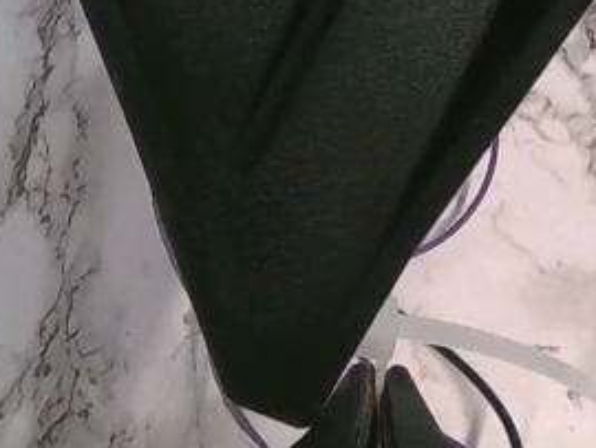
(1) What's nearer the camera in this picture, pixel (206, 91) or pixel (453, 221)? Return JSON.
Solution: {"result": "pixel (206, 91)"}
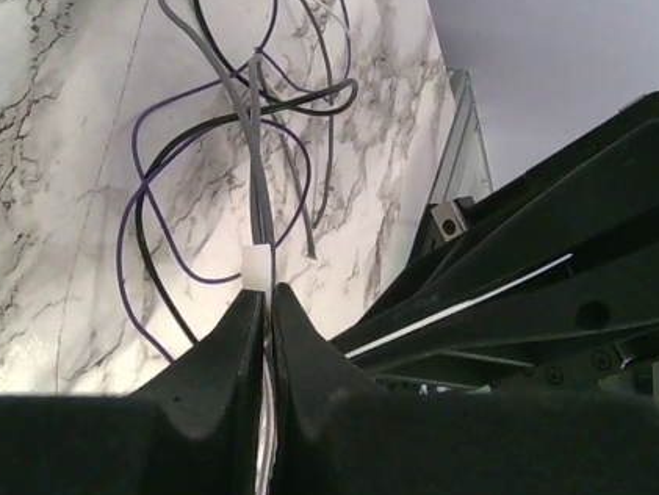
(2) What's nearer the camera in this picture, pixel (151, 195) or pixel (650, 282)? Return JSON.
Solution: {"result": "pixel (650, 282)"}
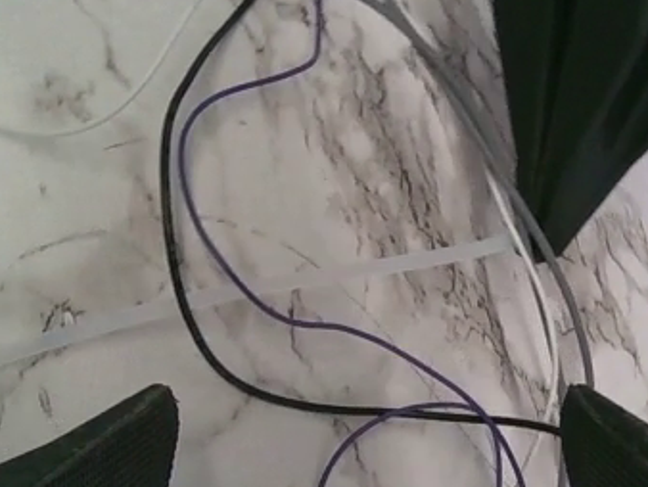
(3) What's nearer the camera in this picture, pixel (647, 284) or pixel (238, 443)? Return JSON.
Solution: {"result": "pixel (238, 443)"}
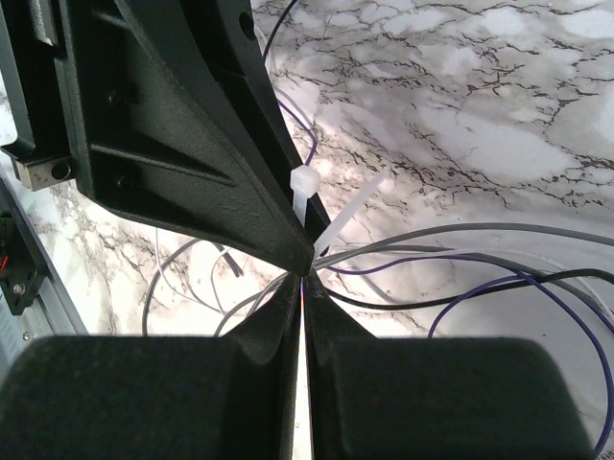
(4) What's nearer the camera in this picture, pixel (513, 96) or pixel (155, 195)? Return JSON.
Solution: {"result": "pixel (155, 195)"}
